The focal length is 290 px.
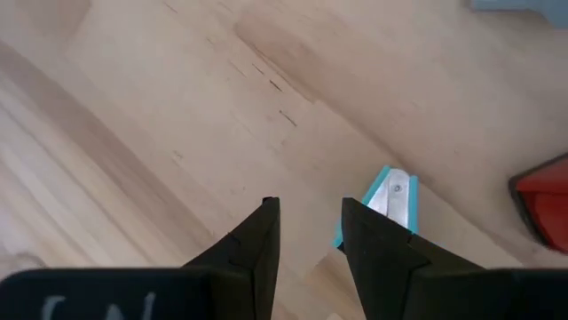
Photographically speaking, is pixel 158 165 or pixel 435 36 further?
pixel 158 165

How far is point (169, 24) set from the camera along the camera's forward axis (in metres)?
0.196

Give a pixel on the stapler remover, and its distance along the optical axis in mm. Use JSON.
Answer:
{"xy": [390, 193], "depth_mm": 156}

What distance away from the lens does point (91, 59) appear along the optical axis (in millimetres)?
213

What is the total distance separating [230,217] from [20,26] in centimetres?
23.1

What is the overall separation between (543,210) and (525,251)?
0.120 feet

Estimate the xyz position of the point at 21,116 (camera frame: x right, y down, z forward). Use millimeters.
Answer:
(-216, -38, 232)

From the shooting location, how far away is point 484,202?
15.4 cm

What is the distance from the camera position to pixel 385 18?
0.163m

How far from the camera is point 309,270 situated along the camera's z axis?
17.8cm

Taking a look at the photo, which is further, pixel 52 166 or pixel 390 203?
pixel 52 166

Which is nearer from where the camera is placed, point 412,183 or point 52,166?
point 412,183

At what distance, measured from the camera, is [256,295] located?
64 millimetres

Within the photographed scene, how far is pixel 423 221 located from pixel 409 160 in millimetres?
36

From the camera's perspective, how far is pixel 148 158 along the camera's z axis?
204mm

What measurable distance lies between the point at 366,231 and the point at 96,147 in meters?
0.216

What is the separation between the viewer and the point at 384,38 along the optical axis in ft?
0.537

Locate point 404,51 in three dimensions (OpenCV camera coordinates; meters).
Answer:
(0.067, -0.063, 0.161)
